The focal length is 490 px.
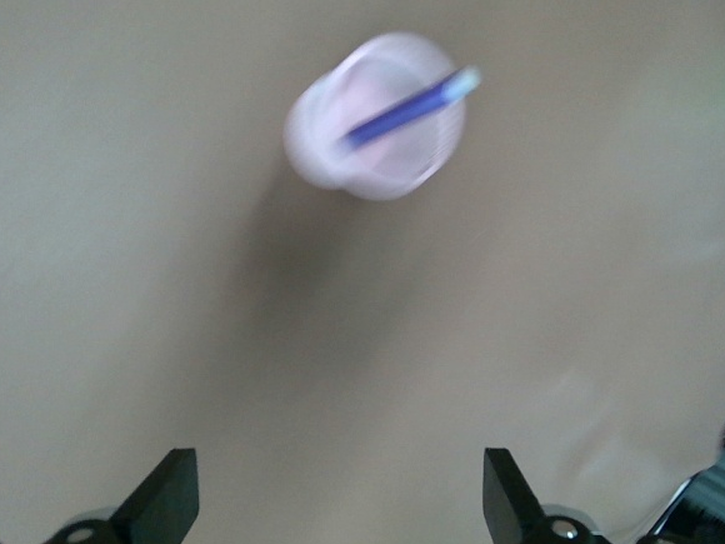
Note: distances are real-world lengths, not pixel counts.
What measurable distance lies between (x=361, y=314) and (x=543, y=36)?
0.297 metres

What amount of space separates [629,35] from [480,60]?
0.578ft

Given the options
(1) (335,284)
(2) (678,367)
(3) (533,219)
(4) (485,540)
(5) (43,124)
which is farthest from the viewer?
(2) (678,367)

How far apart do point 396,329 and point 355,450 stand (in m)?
0.117

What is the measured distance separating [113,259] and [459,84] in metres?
0.256

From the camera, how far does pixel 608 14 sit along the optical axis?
45.2cm

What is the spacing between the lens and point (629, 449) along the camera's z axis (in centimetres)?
60.3

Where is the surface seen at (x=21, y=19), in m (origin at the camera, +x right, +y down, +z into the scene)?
(-0.203, -0.151, 0.293)

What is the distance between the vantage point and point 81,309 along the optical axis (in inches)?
13.20

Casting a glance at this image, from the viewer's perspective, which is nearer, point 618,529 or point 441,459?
point 441,459

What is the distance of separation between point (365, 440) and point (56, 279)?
28.0cm

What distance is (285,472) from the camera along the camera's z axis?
416 millimetres

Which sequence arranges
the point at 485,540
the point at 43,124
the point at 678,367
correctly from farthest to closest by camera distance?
the point at 678,367 > the point at 485,540 > the point at 43,124

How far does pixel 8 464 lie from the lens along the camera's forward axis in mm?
337

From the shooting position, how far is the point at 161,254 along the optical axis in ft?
1.140

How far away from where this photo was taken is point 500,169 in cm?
44.3

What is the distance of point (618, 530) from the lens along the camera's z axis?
629 millimetres

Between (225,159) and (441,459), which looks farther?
(441,459)

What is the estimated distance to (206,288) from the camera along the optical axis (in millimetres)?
363

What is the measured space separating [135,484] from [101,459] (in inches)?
1.30

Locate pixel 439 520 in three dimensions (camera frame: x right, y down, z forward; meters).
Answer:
(0.080, 0.258, 0.496)

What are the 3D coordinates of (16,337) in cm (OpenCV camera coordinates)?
(-23.0, 4.3, 32.4)

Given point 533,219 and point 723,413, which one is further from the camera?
point 723,413
